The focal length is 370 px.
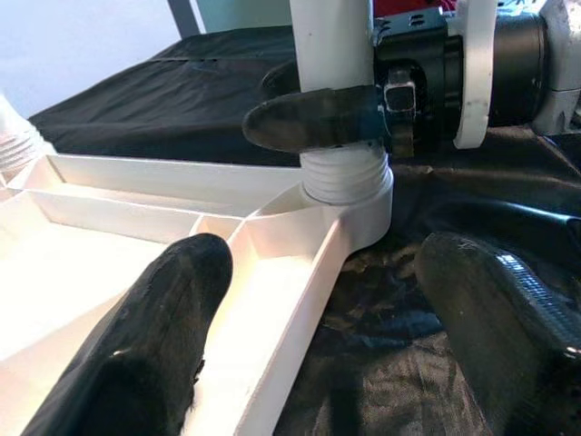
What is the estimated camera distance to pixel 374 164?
0.184 metres

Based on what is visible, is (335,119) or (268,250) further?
(268,250)

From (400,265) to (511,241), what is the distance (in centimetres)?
6.2

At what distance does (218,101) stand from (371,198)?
1.145ft

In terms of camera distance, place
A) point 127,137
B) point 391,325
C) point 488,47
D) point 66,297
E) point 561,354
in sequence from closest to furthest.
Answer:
point 561,354 < point 488,47 < point 391,325 < point 66,297 < point 127,137

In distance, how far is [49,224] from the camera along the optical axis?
29.0 centimetres

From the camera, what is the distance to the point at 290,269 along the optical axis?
0.669 feet

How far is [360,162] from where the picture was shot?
179mm

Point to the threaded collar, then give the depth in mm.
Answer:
(345, 177), 185 mm

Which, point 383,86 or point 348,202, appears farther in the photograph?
point 348,202

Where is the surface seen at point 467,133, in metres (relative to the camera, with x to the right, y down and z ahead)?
(0.071, -0.035, 0.150)

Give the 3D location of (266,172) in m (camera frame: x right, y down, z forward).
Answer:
(-0.018, -0.030, 0.239)

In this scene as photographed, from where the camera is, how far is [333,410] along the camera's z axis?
0.149 meters

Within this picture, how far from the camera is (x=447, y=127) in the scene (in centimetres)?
15.4

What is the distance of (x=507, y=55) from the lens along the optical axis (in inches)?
5.40

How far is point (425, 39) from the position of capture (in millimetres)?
141

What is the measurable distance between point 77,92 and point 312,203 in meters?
0.642

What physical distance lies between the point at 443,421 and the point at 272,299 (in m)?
0.091
